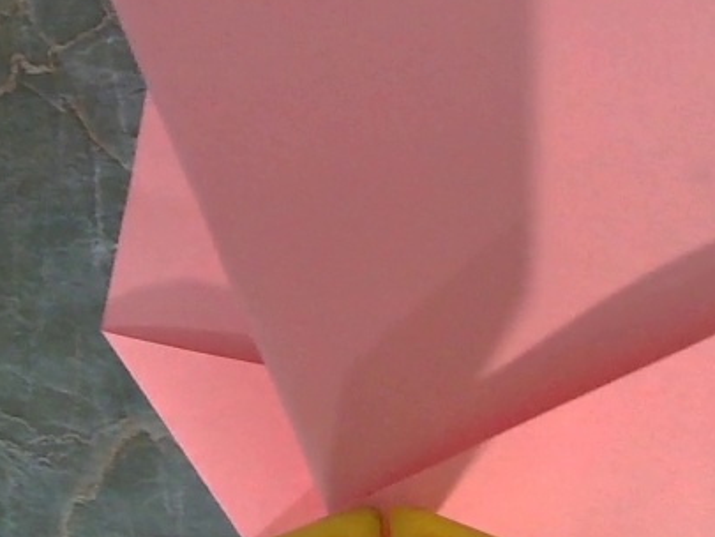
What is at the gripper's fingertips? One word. Paper
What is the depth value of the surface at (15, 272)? Maybe 17.3cm.
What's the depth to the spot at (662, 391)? Roughly 9.5cm from the viewpoint.
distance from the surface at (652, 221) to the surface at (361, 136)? Just about 4.1cm.
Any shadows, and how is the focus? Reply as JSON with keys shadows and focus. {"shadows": true, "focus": "slightly soft"}
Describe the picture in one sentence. A close-up of folded pink paper over a grey-green, marble-like surface, with two yellow gripper tips at the bottom edge.
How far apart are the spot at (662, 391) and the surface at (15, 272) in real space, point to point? approx 15.0cm
